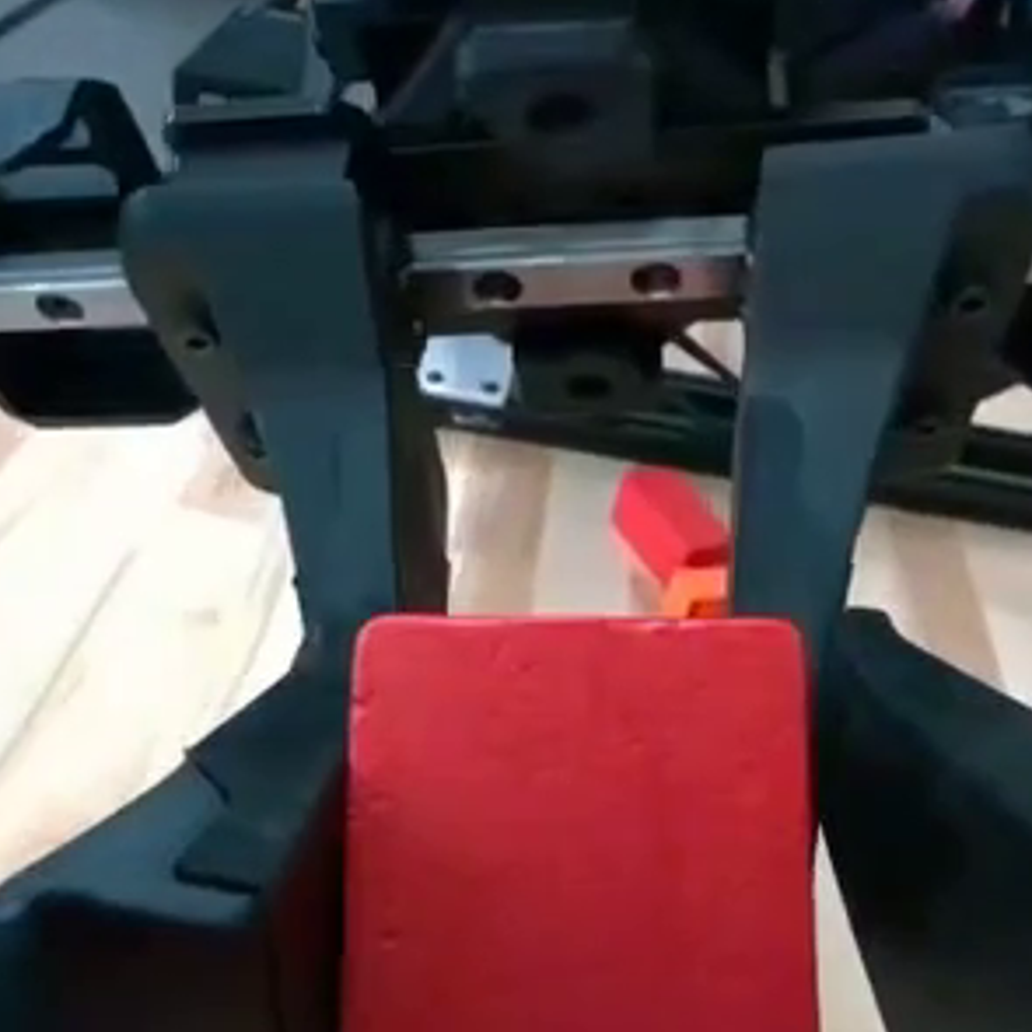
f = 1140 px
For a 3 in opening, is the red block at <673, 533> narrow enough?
Yes
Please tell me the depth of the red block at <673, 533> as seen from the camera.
Roughly 20.8 in
